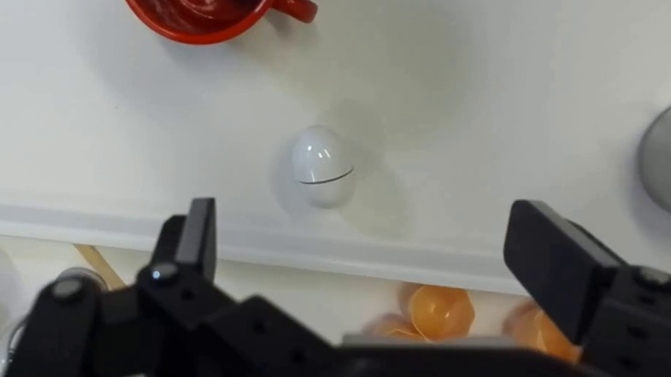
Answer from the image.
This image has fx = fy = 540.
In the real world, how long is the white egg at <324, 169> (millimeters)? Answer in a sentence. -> Measured along its longest side, the white egg at <324, 169> is about 54 mm.
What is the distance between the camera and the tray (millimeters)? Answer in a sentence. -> Along the camera's viewing axis, the tray is 336 mm out.
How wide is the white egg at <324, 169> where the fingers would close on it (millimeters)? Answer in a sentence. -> The real width of the white egg at <324, 169> is roughly 38 mm.
